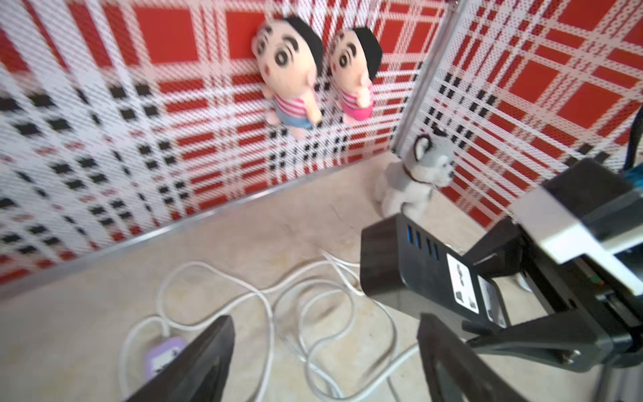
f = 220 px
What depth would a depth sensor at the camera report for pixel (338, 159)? 78.3 cm
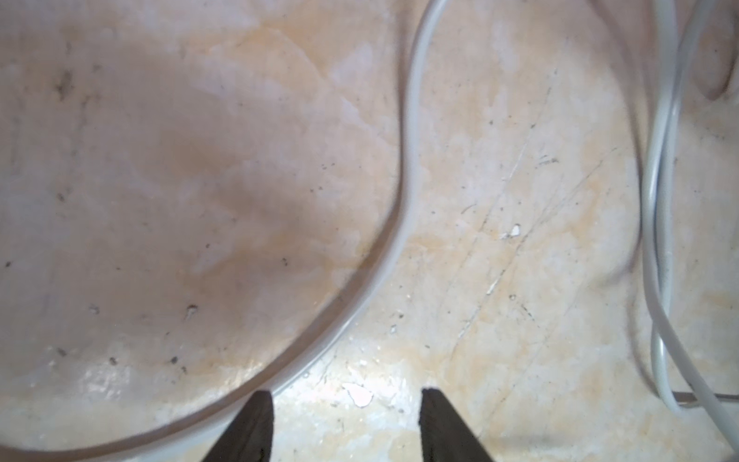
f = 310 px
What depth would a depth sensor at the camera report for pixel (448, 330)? 17.2 cm
